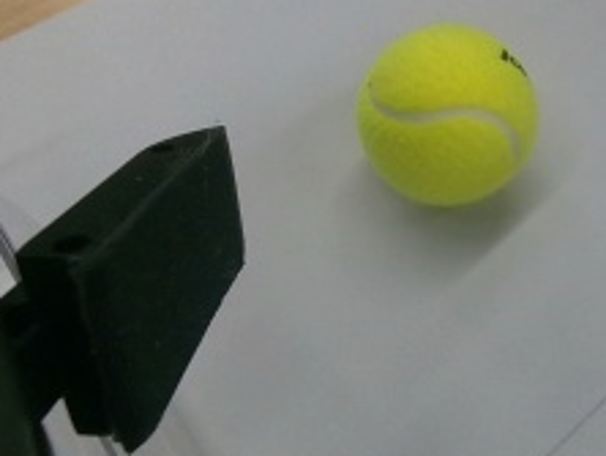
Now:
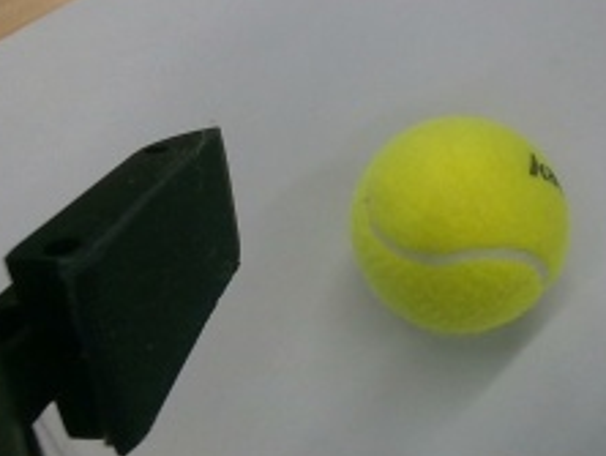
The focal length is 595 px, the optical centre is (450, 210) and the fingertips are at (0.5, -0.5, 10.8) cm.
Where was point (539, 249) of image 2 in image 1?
[508, 115]
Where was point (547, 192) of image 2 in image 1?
[515, 75]
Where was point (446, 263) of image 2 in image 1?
[431, 120]
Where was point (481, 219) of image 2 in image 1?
[460, 84]
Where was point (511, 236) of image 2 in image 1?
[484, 99]
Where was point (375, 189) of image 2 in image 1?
[376, 74]
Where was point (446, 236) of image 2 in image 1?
[432, 98]
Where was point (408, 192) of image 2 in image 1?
[403, 69]
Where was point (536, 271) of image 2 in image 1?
[507, 136]
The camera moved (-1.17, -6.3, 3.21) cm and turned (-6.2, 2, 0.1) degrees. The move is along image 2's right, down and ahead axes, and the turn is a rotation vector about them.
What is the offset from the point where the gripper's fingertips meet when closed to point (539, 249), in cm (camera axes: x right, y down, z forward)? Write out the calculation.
Match in image 1: (508, 115)
Lens distortion: small
Corrected for the turn = (508, 115) rotated by (6.2, -2, -0.1) degrees = (488, 48)
Disparity in y = 48 - 249 = -201 px
Pixels from centre = 48 - 210 = -162 px
Depth = (focal length × move down - pixels from centre × move ahead) / disparity = (595 × (-6.3) - (-162) × 3.21) / (-201) = (-3748.5 - (-520.02)) / (-201) = -3228.48 / (-201) = 16.1 cm
Right of the camera = (x - centre x) × depth / focal length = (539 - 450) × 16.1 / 595 = 2.4 cm
Down from the camera = (y - centre y) × depth / focal length = (249 - 210) × 16.1 / 595 = 1.1 cm
Offset = (right, down, depth) - fingertips = (2.4, 1.1, 16.1) - (0.5, -0.5, 10.8) = (1.9, 1.6, 5.3) cm
Is that point where the fingertips would close? no
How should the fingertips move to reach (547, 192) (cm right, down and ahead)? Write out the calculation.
Match in image 1: (515, 75)
Lens distortion: small
Corrected for the turn = (515, 75) rotated by (6.2, -2, -0.1) degrees = (495, 6)
Disparity in y = 6 - 192 = -186 px
Pixels from centre = 6 - 210 = -204 px
Depth = (focal length × move down - pixels from centre × move ahead) / disparity = (595 × (-6.3) - (-204) × 3.21) / (-186) = (-3748.5 - (-654.84)) / (-186) = -3093.66 / (-186) = 16.6 cm
Right of the camera = (x - centre x) × depth / focal length = (547 - 450) × 16.6 / 595 = 2.7 cm
Down from the camera = (y - centre y) × depth / focal length = (192 - 210) × 16.6 / 595 = -0.5 cm
Offset = (right, down, depth) - fingertips = (2.7, -0.5, 16.6) - (0.5, -0.5, 10.8) = (2.2, 0.0, 5.8) cm
Is that point where the fingertips would close? no
